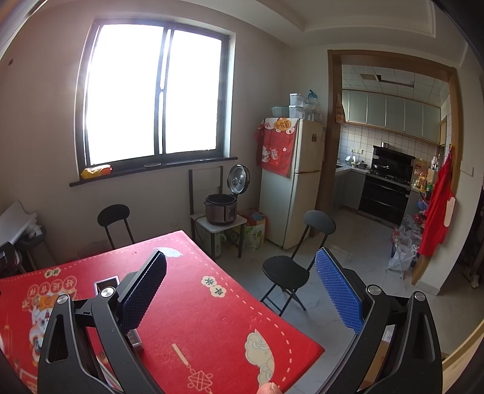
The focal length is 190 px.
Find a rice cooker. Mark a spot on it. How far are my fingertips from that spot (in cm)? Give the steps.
Where the fingertips would meet: pixel (239, 253), depth ≈ 12.9 cm
Rice cooker: pixel (220, 207), depth ≈ 149.8 cm
Forward = object depth − fingertip depth = 149.8 − 12.9 = 136.9 cm
Right of the fingertips ≈ -14.0 cm
Down from the fingertips ≈ 0.6 cm
Total distance = √(forward² + right² + down²) = √(136.9² + (-14.0)² + 0.6²) = 137.6 cm
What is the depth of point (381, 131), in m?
2.631
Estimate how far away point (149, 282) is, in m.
0.092
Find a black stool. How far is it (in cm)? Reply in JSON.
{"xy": [284, 272], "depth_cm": 106.4}
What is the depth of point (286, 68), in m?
1.902
